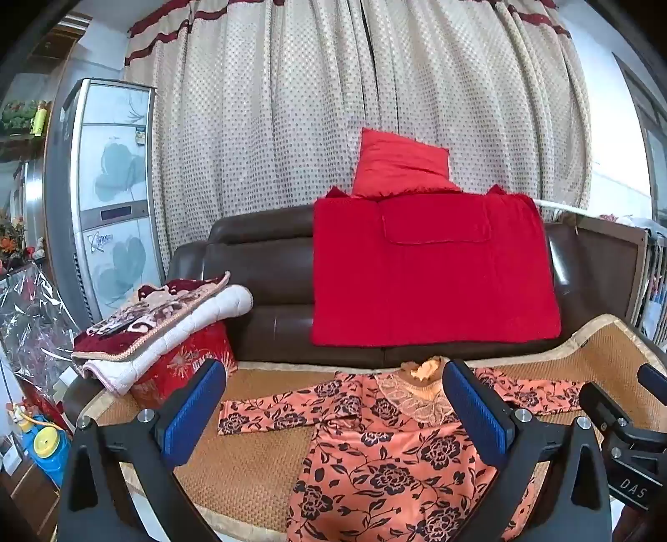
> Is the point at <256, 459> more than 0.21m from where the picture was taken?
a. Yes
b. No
a
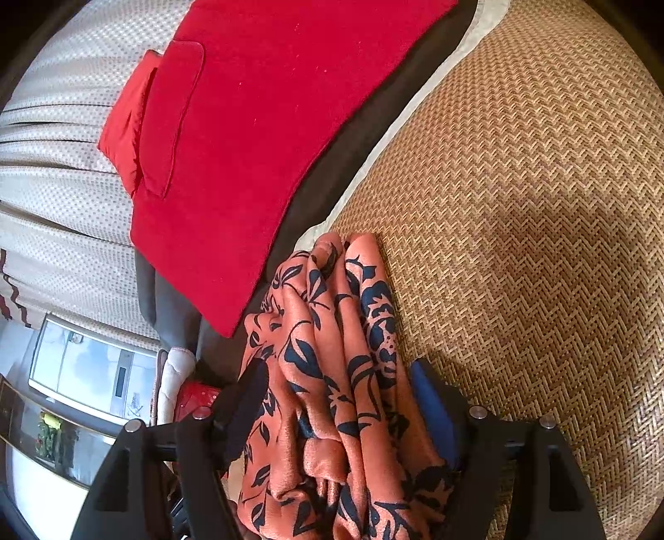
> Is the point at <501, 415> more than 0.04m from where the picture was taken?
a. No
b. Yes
b
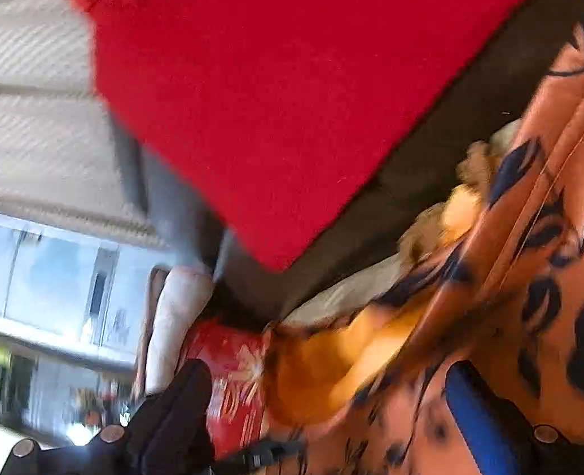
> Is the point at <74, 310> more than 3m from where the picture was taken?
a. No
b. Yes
a
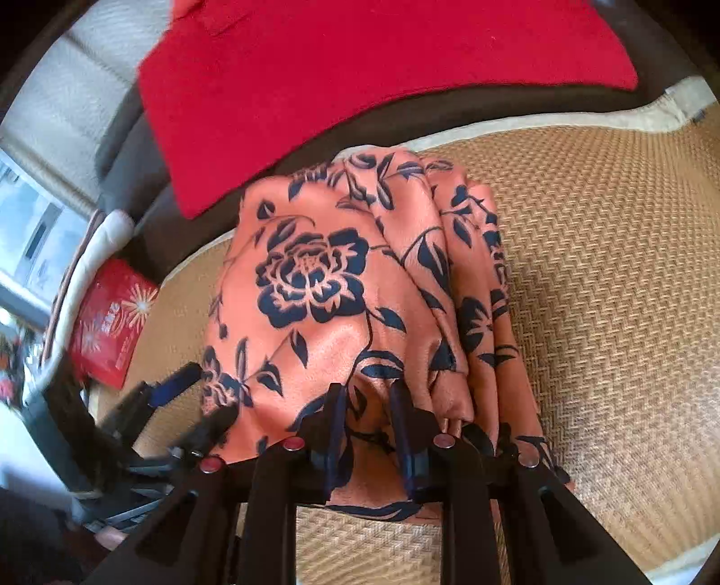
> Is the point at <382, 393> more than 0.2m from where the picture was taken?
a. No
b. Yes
a
